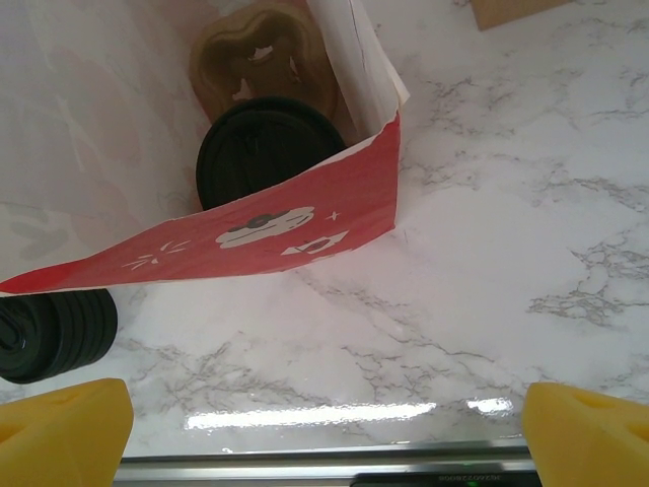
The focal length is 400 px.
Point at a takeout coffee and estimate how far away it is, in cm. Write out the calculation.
Position in the image: (266, 150)
Edges: (195, 170), (323, 116)
Span in pixels = sqrt((323 - 195)^2 + (170 - 116)^2) = 139 px
Actual span: about 7.7 cm
Depth = focal length * actual span / span in pixels = 400 * 7.7 / 139 = 22.2 cm
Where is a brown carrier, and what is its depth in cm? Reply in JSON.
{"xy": [262, 56], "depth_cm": 33.4}
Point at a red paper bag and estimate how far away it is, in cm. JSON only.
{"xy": [304, 228], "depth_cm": 17.7}
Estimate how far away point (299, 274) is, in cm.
35.1
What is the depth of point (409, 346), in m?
0.331
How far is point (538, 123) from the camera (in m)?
0.318
